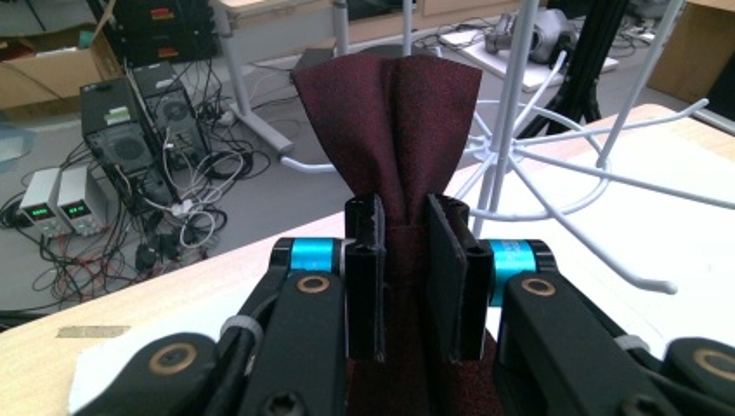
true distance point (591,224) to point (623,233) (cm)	3.2
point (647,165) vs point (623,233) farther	point (647,165)
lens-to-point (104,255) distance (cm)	126.7
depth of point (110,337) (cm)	35.7
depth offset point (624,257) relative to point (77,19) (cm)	-181.8
